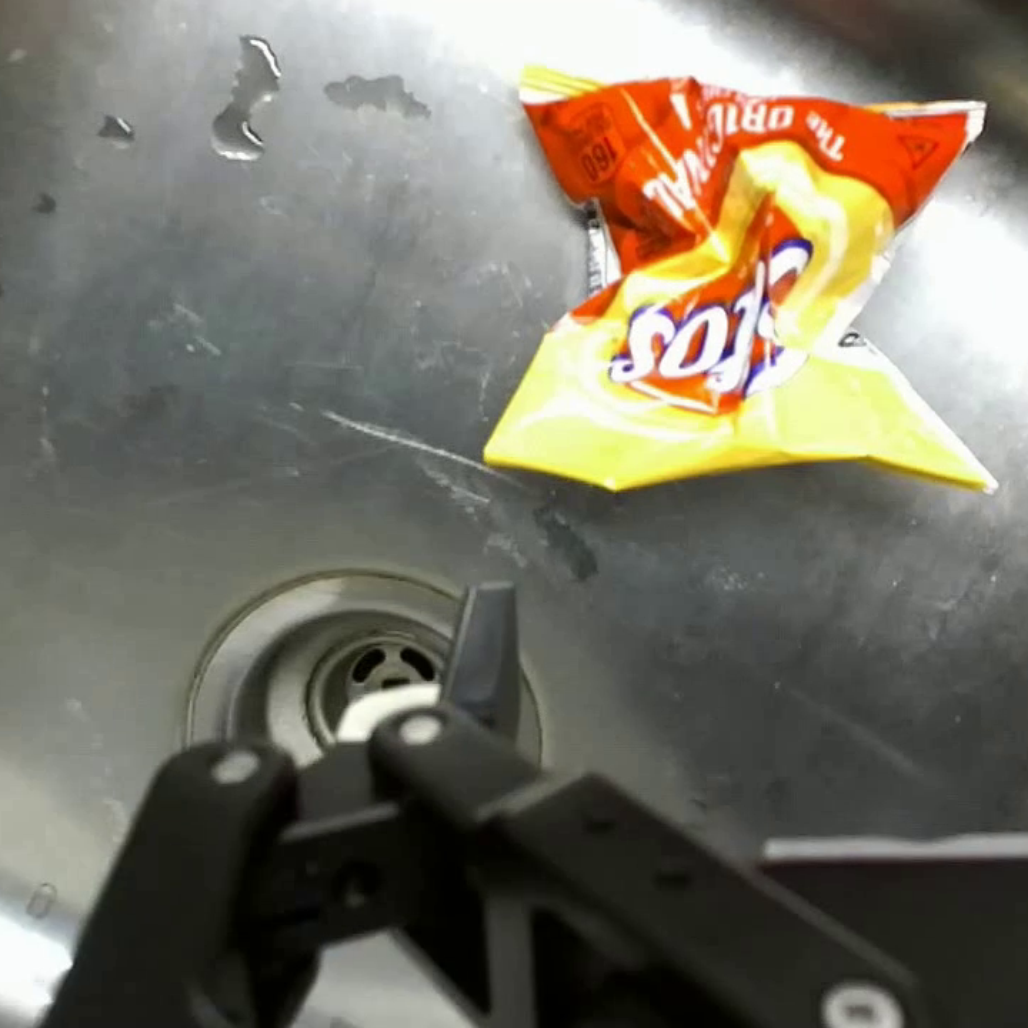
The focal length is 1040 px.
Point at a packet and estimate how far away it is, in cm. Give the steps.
Pixel: (736, 309)
Edges: (738, 469), (768, 97)
Apparent size = sqrt((768 - 738)**2 + (469 - 97)**2) = 373 px
Physical size ~ 8.9 cm
Distance = focal length * physical size / apparent size = 1040 * 8.9 / 373 = 24.8 cm
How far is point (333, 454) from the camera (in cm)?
31.6
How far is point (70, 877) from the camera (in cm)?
33.9
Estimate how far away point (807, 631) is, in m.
0.327
